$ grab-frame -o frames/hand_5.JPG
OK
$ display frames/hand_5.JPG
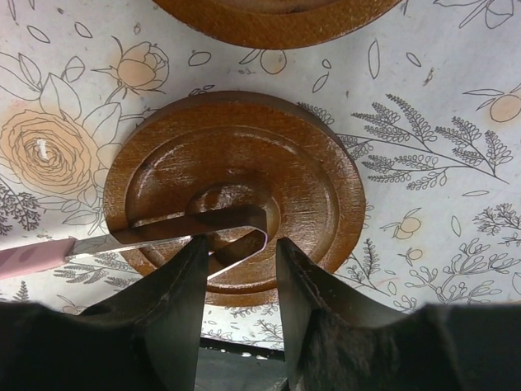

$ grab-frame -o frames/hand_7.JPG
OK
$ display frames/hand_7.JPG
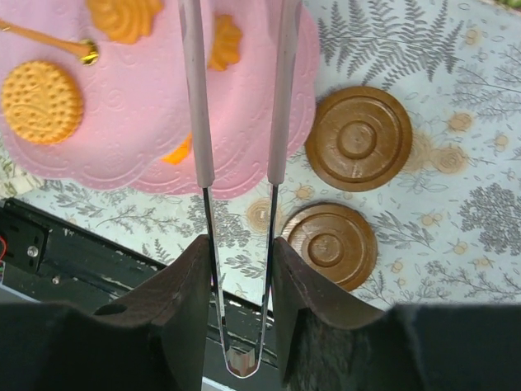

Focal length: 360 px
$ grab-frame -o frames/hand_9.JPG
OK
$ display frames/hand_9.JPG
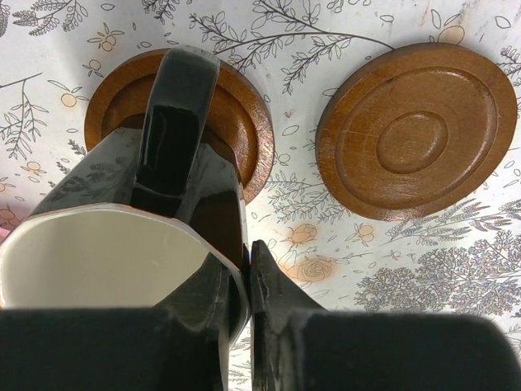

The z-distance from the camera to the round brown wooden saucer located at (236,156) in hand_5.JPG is 13.7 cm.
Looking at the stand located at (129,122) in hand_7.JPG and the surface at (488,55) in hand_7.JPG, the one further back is the surface at (488,55) in hand_7.JPG.
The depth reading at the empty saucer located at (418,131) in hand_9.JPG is 20.8 cm.
